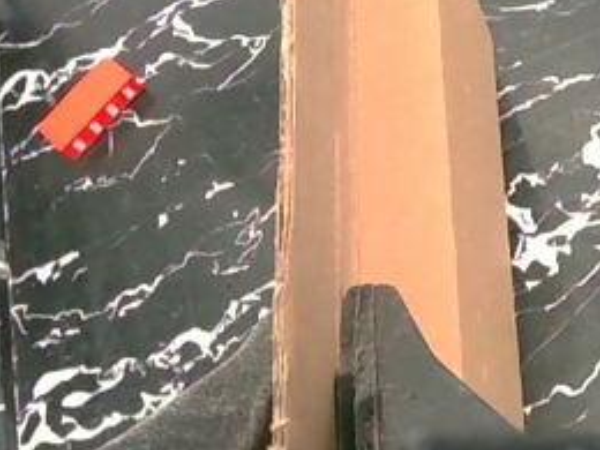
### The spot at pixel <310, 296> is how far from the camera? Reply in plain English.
The spot at pixel <310, 296> appears at a camera distance of 9.8 cm.

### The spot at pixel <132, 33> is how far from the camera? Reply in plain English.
The spot at pixel <132, 33> appears at a camera distance of 55.6 cm.

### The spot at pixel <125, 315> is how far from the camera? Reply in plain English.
The spot at pixel <125, 315> appears at a camera distance of 47.3 cm.

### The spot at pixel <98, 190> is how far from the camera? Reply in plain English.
The spot at pixel <98, 190> appears at a camera distance of 51.6 cm.

